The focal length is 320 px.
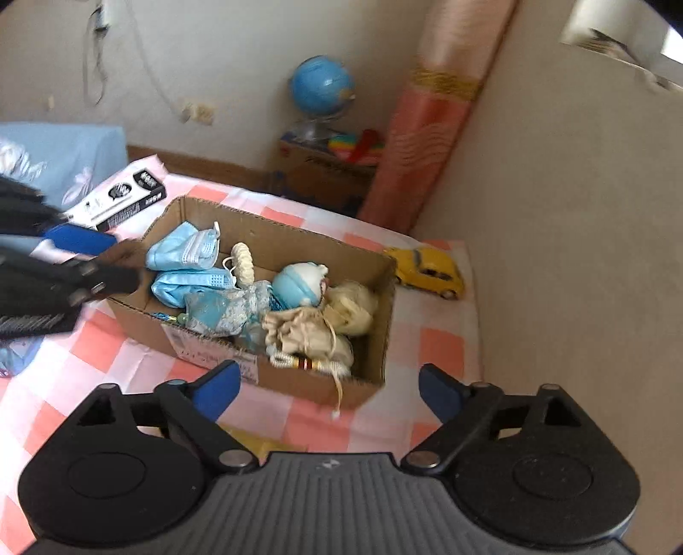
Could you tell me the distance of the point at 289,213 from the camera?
0.406 metres

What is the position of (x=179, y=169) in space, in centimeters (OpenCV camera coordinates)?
(-70.7, -56.8, 127.5)

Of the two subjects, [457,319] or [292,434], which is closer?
[292,434]

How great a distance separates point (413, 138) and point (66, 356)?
742 mm

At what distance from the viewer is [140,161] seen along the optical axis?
43.8cm

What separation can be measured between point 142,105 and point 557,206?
5.050 feet

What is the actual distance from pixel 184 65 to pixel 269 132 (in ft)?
1.563

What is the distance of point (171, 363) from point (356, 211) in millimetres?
881

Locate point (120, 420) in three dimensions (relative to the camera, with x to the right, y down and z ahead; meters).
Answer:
(-0.053, 0.032, 0.063)

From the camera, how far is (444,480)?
0.176ft

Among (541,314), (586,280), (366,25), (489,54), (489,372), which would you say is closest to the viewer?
(586,280)

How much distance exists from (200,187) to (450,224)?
44.8 centimetres

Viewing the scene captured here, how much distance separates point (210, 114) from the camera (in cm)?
108.4

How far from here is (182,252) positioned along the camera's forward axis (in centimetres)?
24.0

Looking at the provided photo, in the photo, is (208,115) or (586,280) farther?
(208,115)

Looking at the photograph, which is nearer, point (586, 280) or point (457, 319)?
point (586, 280)

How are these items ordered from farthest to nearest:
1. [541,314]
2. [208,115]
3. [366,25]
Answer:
[208,115]
[366,25]
[541,314]

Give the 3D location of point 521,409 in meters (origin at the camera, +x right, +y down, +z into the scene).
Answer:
(0.055, 0.034, 0.076)

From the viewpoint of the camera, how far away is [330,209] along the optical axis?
1056mm

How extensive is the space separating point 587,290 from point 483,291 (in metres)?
0.182

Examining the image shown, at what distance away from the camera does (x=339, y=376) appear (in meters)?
0.212

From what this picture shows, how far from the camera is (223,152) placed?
3.977 feet

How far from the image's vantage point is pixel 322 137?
0.970 metres
